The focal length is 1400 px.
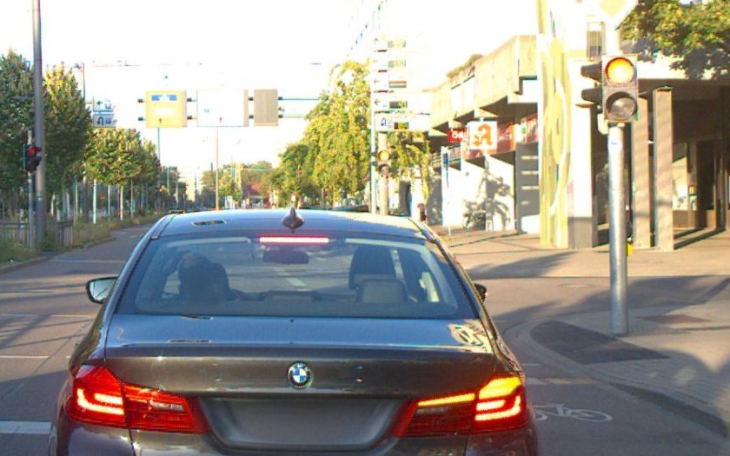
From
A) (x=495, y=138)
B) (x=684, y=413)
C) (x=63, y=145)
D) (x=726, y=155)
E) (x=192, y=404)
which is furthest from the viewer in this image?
(x=63, y=145)

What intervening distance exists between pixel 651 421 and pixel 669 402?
90 cm

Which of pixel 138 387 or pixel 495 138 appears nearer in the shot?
pixel 138 387

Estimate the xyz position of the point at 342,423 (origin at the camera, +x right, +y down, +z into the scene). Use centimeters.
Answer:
(-7, 60, 458)

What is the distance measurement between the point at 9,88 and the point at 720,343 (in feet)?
130

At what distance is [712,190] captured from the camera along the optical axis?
5205cm

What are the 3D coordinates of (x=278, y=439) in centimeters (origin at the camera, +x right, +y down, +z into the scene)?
(-28, 66, 459)

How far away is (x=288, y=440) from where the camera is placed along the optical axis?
4594mm

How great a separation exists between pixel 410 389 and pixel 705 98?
4825cm

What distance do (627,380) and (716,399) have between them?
1.73 meters

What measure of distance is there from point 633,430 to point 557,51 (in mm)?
34749

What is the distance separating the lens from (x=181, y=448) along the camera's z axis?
14.9ft

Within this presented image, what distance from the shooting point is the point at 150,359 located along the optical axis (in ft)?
14.7

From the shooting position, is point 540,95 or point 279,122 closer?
point 540,95

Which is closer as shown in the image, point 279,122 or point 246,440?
point 246,440

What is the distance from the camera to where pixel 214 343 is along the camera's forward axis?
4.52m

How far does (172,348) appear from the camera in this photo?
14.8ft

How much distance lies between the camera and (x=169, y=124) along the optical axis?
244 feet

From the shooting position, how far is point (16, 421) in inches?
381

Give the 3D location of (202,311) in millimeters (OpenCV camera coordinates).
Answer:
(-570, 280, 4905)

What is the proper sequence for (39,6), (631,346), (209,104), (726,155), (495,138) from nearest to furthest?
(631,346) < (39,6) < (726,155) < (495,138) < (209,104)

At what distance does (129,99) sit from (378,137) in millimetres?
26675

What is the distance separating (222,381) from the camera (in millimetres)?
4414
